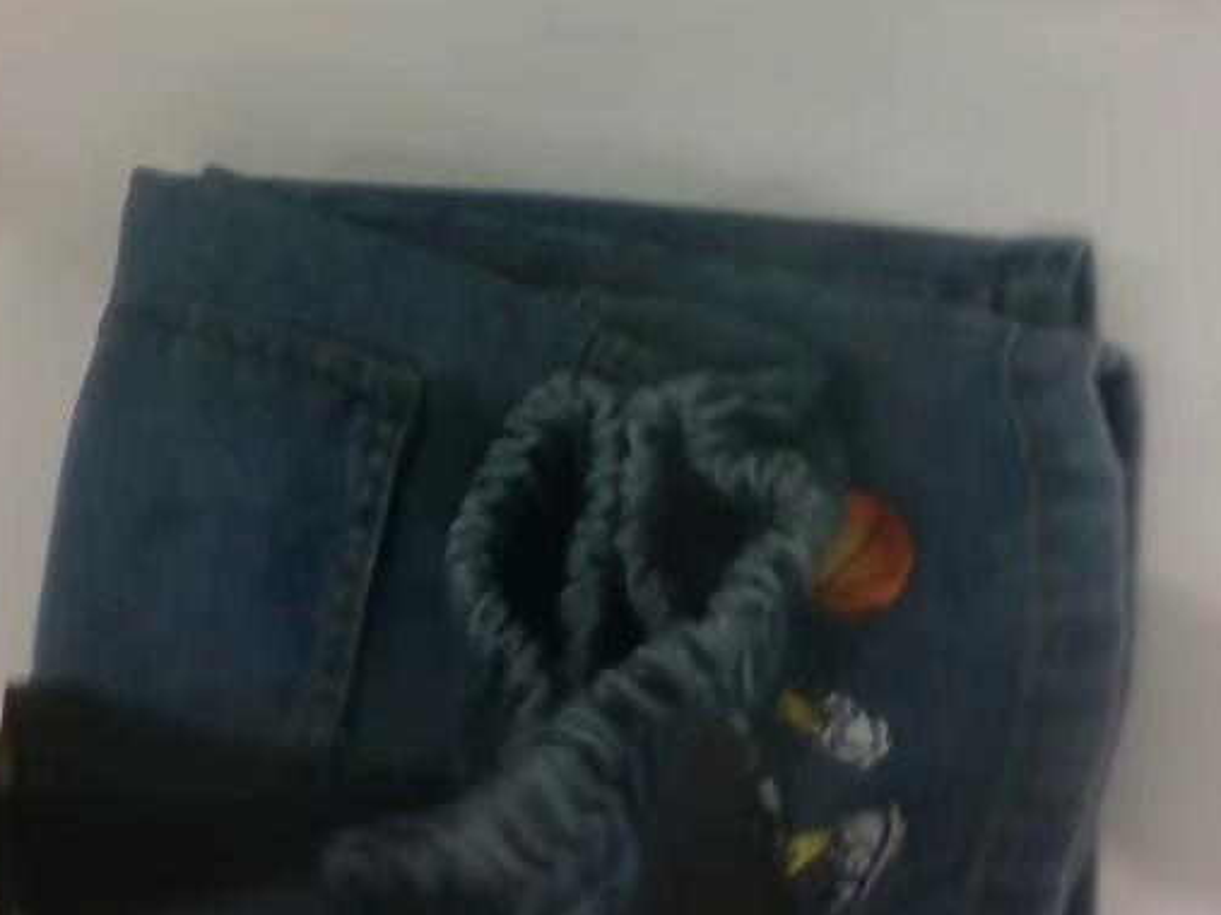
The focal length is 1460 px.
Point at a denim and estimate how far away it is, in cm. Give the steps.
Pixel: (453, 482)
Edge pixels: (51, 543), (1128, 635)
Size in the image = √((1128 − 51)² + (635 − 543)²) = 1081 px
Physical size ≈ 29.4 cm
Distance = focal length × physical size ÷ size in the image = 1460 × 29.4 ÷ 1081 = 39.7 cm
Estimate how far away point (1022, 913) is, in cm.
32.8
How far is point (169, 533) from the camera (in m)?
0.414
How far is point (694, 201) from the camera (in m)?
0.395
